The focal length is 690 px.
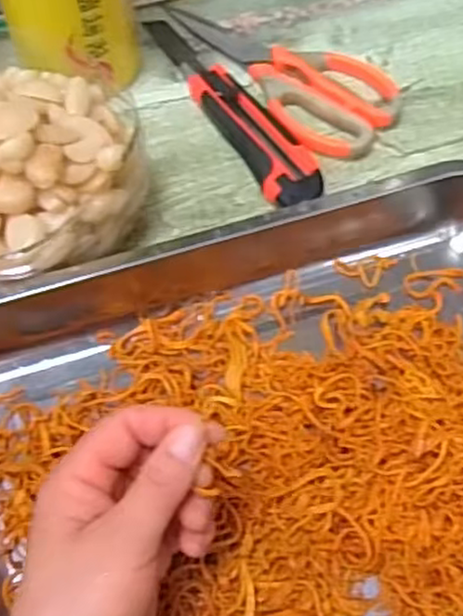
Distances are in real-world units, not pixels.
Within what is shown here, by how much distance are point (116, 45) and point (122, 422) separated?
12.37 inches

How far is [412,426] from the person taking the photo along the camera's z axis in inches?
14.66

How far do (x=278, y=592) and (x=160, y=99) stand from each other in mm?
366

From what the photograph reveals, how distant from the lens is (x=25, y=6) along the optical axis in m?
0.467

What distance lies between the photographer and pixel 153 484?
275mm

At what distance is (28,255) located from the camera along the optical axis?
0.394 metres

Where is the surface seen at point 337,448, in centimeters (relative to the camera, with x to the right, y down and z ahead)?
(5.9, 7.9, 37.9)

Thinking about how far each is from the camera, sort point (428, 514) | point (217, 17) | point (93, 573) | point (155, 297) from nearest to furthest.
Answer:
point (93, 573)
point (428, 514)
point (155, 297)
point (217, 17)

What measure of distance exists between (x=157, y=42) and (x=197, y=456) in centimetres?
38.3

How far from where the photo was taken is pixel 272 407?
0.402 meters

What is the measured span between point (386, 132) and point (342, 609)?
1.100 feet

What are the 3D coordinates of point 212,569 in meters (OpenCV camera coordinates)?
(-0.010, 0.138, 0.353)

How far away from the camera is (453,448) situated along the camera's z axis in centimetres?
36.2

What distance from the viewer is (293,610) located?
34.4 cm

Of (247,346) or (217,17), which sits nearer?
(247,346)

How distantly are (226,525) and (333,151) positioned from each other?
0.274 metres

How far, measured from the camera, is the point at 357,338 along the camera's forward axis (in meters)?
0.427

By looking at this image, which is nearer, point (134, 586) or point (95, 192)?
point (134, 586)

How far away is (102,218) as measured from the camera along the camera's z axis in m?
0.419

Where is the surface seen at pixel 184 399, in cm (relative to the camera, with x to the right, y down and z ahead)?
(-2.7, 5.4, 39.6)

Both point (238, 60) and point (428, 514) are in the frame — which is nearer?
point (428, 514)

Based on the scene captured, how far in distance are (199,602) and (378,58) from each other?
1.387ft

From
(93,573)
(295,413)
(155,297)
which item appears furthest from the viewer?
(155,297)
